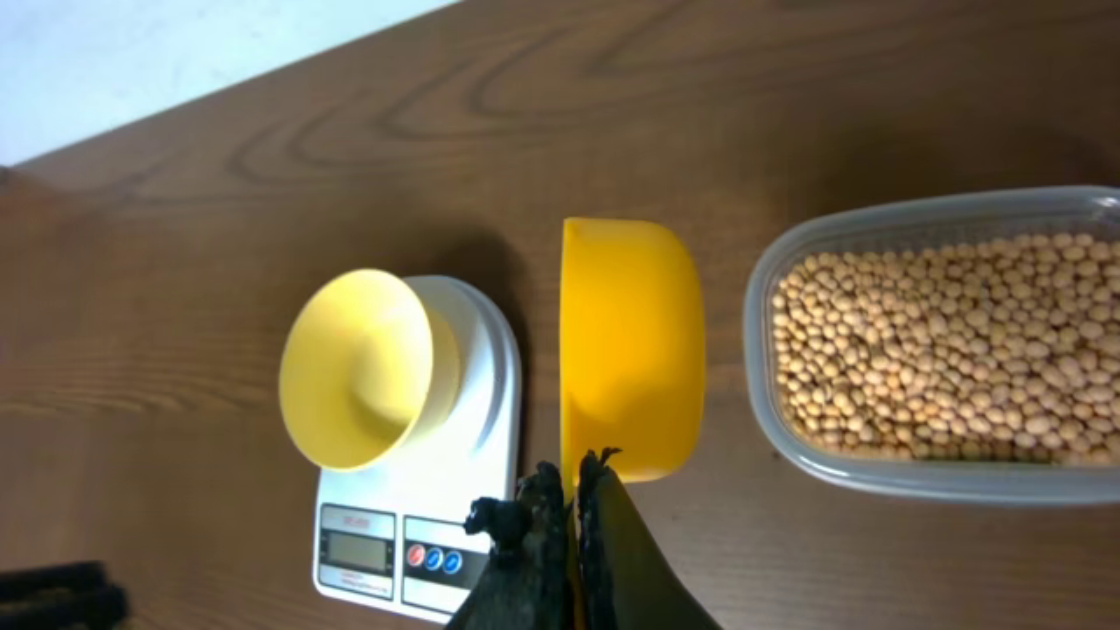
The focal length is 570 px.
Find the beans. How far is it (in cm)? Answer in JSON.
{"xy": [947, 350], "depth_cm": 24.1}
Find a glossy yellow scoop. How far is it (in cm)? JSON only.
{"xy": [632, 350], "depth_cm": 10.9}
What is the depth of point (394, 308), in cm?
36.2
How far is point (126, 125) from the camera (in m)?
0.701
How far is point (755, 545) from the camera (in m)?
0.298
